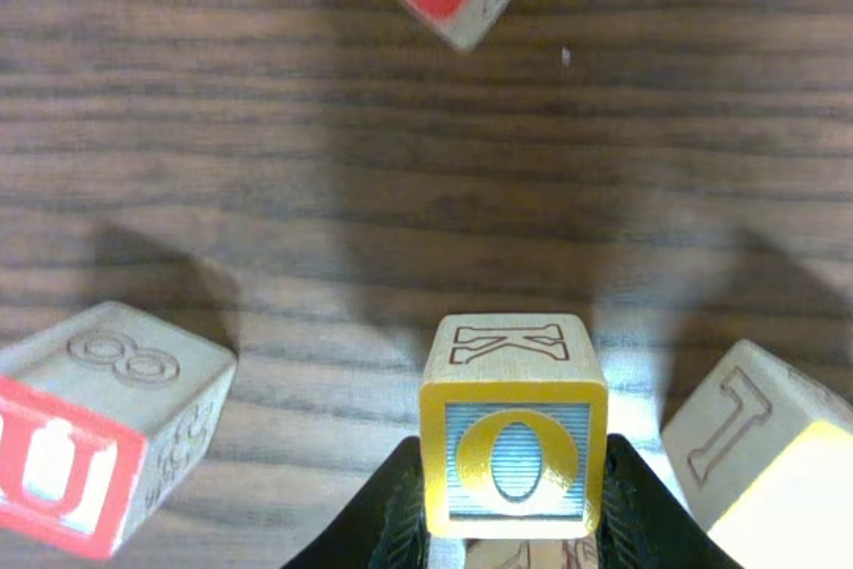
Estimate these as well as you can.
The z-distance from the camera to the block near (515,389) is 3.1 inches.
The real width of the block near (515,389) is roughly 1.1 inches.
